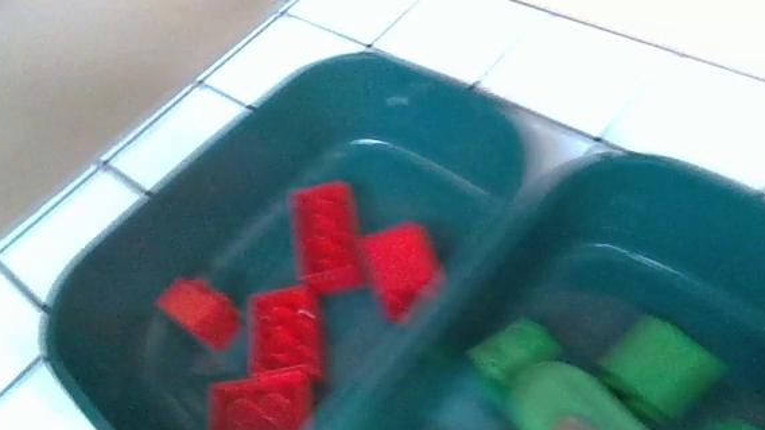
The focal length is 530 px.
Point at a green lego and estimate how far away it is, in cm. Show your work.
Position in the image: (656, 367)
Edges: (627, 334), (694, 401)
Size in pixels = sqrt((694 - 627)**2 + (401 - 334)**2) = 95 px
Real size ~ 4.4 cm
Depth = focal length * real size / size in pixels = 530 * 4.4 / 95 = 24.5 cm
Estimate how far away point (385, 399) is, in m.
0.221
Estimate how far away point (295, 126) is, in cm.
33.2
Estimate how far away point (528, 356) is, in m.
0.238
